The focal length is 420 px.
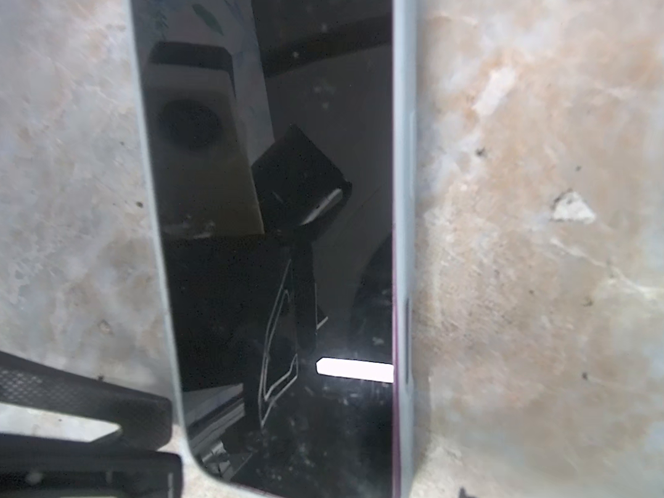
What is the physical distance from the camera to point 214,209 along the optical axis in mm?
122

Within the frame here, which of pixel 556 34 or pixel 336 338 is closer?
pixel 556 34

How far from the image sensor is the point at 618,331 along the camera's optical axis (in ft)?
0.276

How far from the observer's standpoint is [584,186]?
0.084 meters

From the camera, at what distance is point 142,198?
0.140 meters

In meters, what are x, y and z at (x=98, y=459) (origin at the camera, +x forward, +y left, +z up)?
(0.106, 0.055, -0.048)

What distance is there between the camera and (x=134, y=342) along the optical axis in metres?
0.153

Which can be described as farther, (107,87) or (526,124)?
(107,87)

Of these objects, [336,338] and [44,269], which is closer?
[336,338]

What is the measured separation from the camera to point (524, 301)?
0.093 meters

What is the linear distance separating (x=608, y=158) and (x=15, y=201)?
18.7 centimetres

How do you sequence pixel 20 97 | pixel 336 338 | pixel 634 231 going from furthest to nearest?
pixel 20 97 → pixel 336 338 → pixel 634 231

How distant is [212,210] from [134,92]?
4.2cm

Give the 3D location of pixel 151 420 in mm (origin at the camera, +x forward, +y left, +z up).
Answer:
(143, 57, -53)

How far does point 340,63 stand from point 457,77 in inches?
1.11

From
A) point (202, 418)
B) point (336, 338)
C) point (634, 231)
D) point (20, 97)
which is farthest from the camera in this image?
point (20, 97)

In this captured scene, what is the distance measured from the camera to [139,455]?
0.112 metres

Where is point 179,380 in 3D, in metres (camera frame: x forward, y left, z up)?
(0.133, 0.045, -0.038)

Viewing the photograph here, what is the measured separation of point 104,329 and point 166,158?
7.0cm

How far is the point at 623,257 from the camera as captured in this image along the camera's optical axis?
8.2cm

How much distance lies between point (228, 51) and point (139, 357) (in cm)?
9.9

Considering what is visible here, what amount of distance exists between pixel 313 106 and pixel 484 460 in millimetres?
97

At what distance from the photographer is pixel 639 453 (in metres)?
0.085
